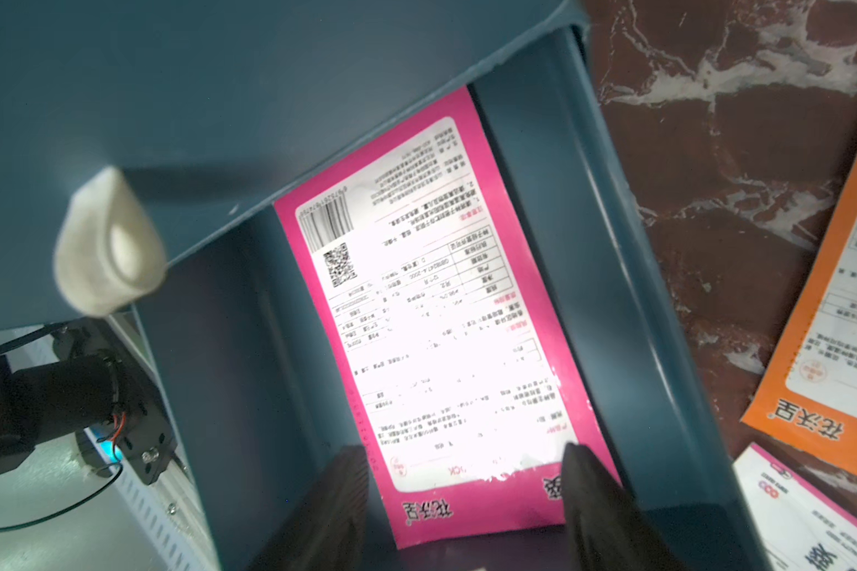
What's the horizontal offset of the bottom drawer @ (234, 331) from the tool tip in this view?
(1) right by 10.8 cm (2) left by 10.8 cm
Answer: (2) left by 10.8 cm
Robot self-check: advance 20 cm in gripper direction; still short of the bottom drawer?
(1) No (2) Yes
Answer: (1) No
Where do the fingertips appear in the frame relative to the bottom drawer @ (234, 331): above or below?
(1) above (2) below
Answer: (2) below
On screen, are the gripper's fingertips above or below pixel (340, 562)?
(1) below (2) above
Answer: (2) above
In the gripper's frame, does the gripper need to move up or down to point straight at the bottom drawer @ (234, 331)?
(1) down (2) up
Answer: (1) down
